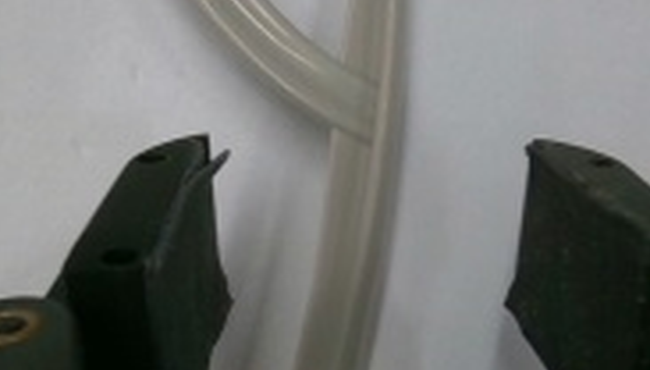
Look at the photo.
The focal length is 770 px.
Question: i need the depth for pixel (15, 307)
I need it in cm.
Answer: About 7.9 centimeters

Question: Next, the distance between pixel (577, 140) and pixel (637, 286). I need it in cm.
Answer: About 5.7 centimeters

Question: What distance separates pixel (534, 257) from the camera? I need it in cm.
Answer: About 10.7 centimeters

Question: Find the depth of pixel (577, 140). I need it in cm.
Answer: About 13.4 centimeters

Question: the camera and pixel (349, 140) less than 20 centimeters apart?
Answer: Yes

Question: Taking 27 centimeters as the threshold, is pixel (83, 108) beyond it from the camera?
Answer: No

